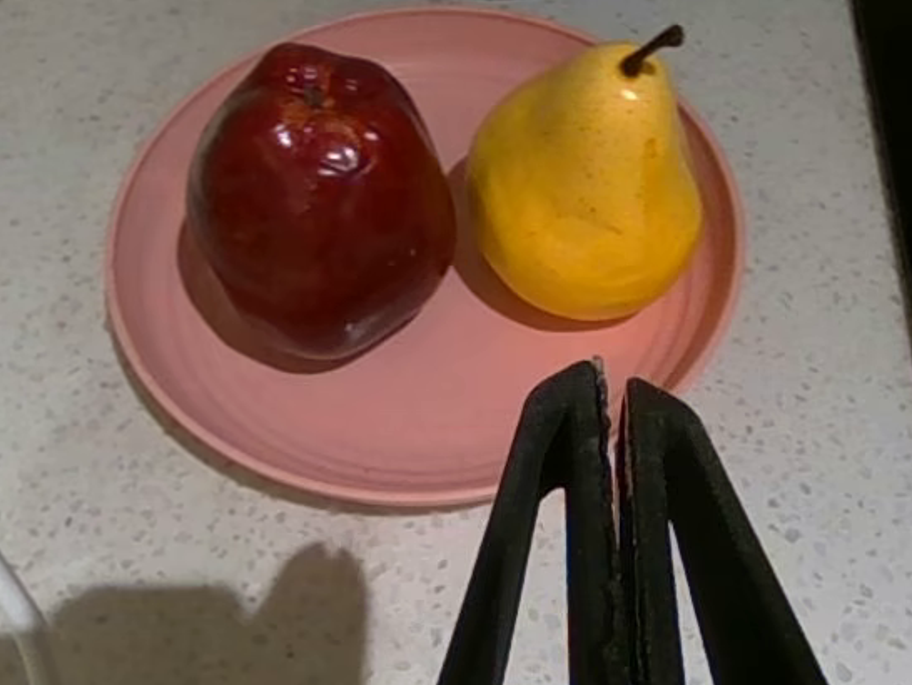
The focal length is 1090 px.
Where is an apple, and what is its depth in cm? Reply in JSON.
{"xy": [316, 177], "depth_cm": 26.6}
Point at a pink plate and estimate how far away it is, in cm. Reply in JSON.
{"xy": [383, 428], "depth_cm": 31.5}
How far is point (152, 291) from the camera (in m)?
0.326
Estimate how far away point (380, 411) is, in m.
0.317
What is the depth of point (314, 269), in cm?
27.6
